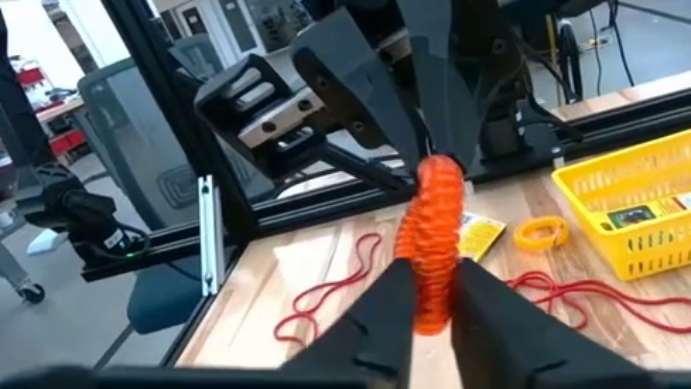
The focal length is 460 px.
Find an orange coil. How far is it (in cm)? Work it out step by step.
Position in the image: (430, 225)
Edge pixels: (397, 241), (457, 247)
Span in pixels = √((457 − 397)² + (247 − 241)²) = 60 px
True span ≈ 1.4 cm
Depth = focal length × true span / span in pixels = 460 × 1.4 / 60 = 10.7 cm
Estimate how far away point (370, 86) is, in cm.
15.7
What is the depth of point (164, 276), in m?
1.330
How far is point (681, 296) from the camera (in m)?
0.320
